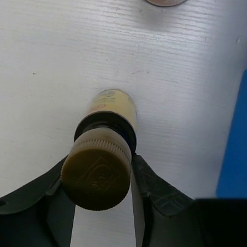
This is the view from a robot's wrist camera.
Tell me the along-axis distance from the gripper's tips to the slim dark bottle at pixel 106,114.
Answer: 20 mm.
